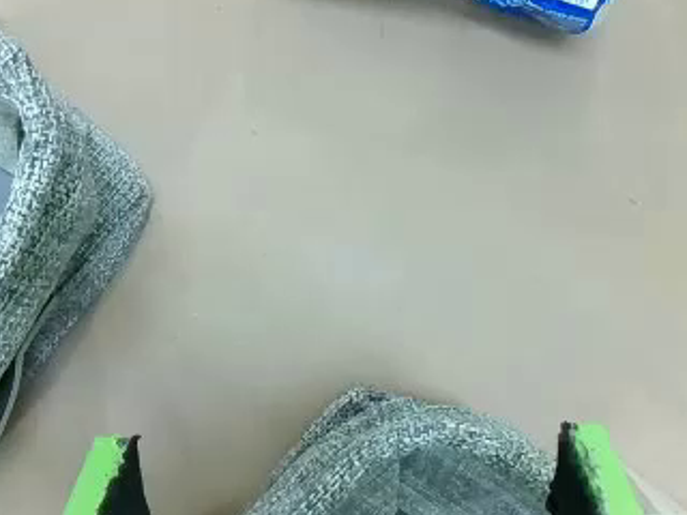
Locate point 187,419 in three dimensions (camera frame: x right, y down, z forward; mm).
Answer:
(-53, 55, 256)

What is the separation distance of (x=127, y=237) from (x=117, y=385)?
5.1 cm

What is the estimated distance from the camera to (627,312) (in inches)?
11.25

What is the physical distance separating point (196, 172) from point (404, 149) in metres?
0.075

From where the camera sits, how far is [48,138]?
152 millimetres

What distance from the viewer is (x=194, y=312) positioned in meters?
0.261

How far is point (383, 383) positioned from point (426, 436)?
0.289 ft

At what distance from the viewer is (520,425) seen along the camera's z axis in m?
0.274

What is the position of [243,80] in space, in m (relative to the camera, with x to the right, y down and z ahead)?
(-0.036, -0.064, 0.272)

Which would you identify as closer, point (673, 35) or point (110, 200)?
point (110, 200)

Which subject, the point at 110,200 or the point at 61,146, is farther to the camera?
the point at 110,200

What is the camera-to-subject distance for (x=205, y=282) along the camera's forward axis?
0.263 metres

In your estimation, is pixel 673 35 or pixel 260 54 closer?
pixel 260 54

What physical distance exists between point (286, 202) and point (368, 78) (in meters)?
0.056

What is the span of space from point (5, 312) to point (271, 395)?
11.2 centimetres

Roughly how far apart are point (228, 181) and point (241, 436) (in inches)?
3.49

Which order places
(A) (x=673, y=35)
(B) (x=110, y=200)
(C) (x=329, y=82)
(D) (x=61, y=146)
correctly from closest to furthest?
(D) (x=61, y=146) → (B) (x=110, y=200) → (C) (x=329, y=82) → (A) (x=673, y=35)

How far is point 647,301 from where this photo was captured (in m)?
0.288

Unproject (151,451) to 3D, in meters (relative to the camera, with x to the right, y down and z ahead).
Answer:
(-0.065, 0.067, 0.253)

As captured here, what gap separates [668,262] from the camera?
291 mm

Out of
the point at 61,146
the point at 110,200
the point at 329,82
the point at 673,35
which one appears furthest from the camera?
the point at 673,35

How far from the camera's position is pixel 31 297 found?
18.3cm

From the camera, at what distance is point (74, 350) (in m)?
0.253
